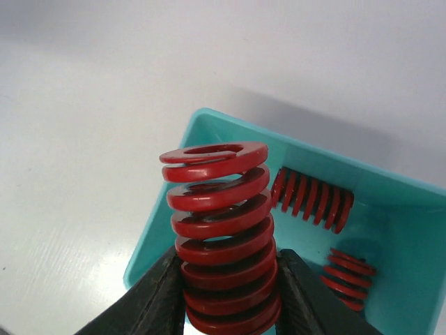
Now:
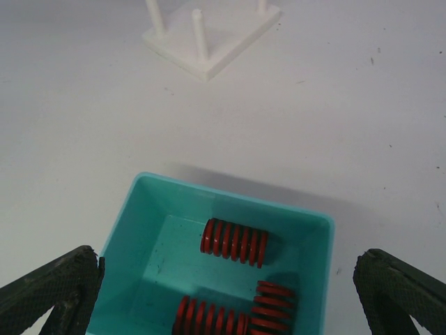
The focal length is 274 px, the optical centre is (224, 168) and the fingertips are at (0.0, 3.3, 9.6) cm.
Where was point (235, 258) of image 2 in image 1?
[307, 218]
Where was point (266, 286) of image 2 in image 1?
[343, 259]
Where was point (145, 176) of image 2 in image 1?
[206, 113]
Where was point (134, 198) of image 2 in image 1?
[192, 139]
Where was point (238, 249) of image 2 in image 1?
[314, 210]
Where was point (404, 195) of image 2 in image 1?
out of view
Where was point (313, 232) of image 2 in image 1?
[421, 211]
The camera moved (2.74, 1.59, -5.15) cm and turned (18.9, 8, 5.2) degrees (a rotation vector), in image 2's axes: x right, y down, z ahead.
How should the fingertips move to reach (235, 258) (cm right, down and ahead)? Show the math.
Same point in image 1: (307, 218)
Lens distortion: small
Without the rotation = (307, 218) rotated by (-18.9, -8, -5.2) degrees = (283, 310)
Disparity in y = 310 - 258 = 52 px
Pixels from centre = 310 - 168 = 142 px
Depth = (focal length × move down - pixels from centre × move ahead) / disparity = (274 × 1.59 - 142 × (-5.15)) / 52 = (435.66 - (-731.3)) / 52 = 1166.96 / 52 = 22.4 cm
Right of the camera = (x - centre x) × depth / focal length = (235 - 224) × 22.4 / 274 = 0.9 cm
Down from the camera = (y - centre y) × depth / focal length = (258 - 168) × 22.4 / 274 = 7.4 cm
From the fingertips = (right, down, depth) - fingertips = (0.9, 7.4, 22.4) - (0.0, 3.3, 9.6) = (0.9, 4.1, 12.8) cm
Between the fingers? no
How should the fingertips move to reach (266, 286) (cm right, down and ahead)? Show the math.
Same point in image 1: (343, 259)
Lens distortion: small
Without the rotation = (343, 259) rotated by (-18.9, -8, -5.2) degrees = (329, 355)
Disparity in y = 355 - 286 = 69 px
Pixels from centre = 355 - 168 = 187 px
Depth = (focal length × move down - pixels from centre × move ahead) / disparity = (274 × 1.59 - 187 × (-5.15)) / 69 = (435.66 - (-963.05)) / 69 = 1398.71 / 69 = 20.3 cm
Right of the camera = (x - centre x) × depth / focal length = (266 - 224) × 20.3 / 274 = 3.1 cm
Down from the camera = (y - centre y) × depth / focal length = (286 - 168) × 20.3 / 274 = 8.7 cm
From the fingertips = (right, down, depth) - fingertips = (3.1, 8.7, 20.3) - (0.0, 3.3, 9.6) = (3.1, 5.4, 10.7) cm
Between the fingers? no
